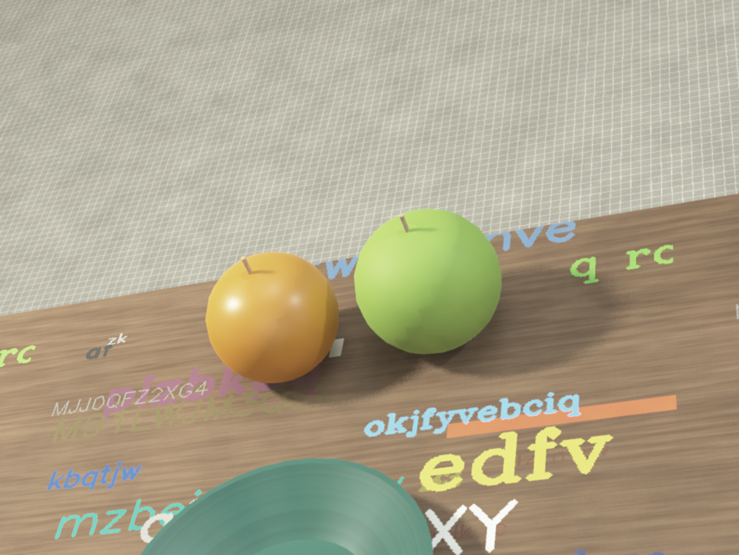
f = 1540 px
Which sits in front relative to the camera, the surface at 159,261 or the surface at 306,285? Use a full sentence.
Depth-wise, of the surface at 159,261 and the surface at 306,285, the nearer is the surface at 306,285.

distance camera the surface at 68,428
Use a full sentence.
The distance between the camera and the surface at 68,428 comes out to 32.3 inches.

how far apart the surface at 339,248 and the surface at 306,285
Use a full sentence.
Going straight from the surface at 339,248 to the surface at 306,285 covers 48.5 inches.

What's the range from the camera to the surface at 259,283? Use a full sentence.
Seen from the camera, the surface at 259,283 lies at a depth of 29.8 inches.

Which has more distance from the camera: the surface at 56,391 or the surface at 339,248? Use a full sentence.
Of the surface at 339,248 and the surface at 56,391, the more distant from the viewpoint is the surface at 339,248.

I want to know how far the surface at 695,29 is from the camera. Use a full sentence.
The surface at 695,29 appears at a camera distance of 82.5 inches.

